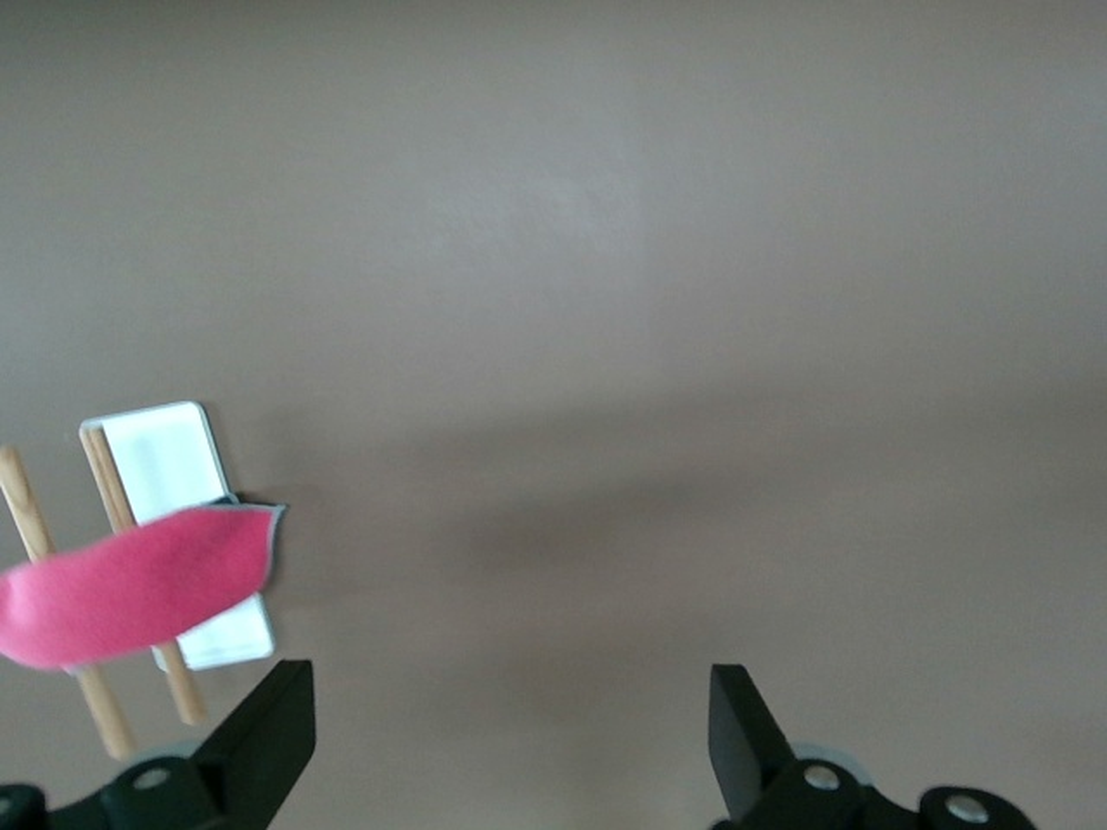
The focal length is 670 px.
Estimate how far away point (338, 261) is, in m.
0.545
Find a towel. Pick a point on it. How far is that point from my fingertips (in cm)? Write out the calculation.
Where the fingertips would meet: pixel (516, 676), depth ≈ 16.4 cm
Towel: pixel (113, 597), depth ≈ 46.2 cm
Forward = object depth - fingertip depth = 46.2 - 16.4 = 29.8 cm
Right of the fingertips ≈ -30.0 cm
Down from the fingertips ≈ 5.9 cm
Total distance = √(forward² + right² + down²) = √(29.8² + (-30.0)² + 5.9²) = 42.7 cm
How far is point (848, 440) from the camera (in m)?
0.566
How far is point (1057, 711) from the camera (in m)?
0.609
